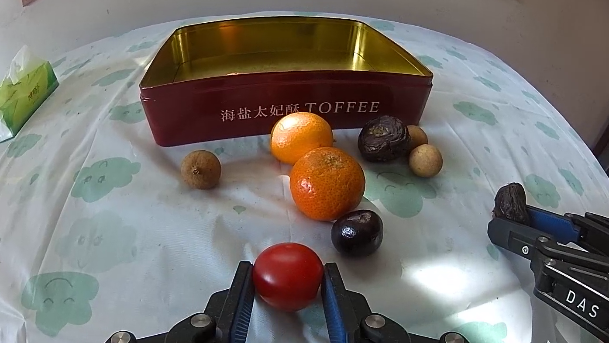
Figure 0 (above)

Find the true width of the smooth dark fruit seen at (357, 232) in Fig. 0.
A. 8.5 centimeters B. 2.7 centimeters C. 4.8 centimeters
B
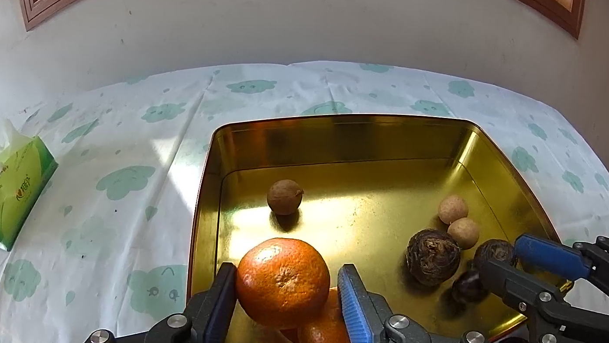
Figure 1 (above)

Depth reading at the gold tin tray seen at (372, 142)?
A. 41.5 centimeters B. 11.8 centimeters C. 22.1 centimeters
C
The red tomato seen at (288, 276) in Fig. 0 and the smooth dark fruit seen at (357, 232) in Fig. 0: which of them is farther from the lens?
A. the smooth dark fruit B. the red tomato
A
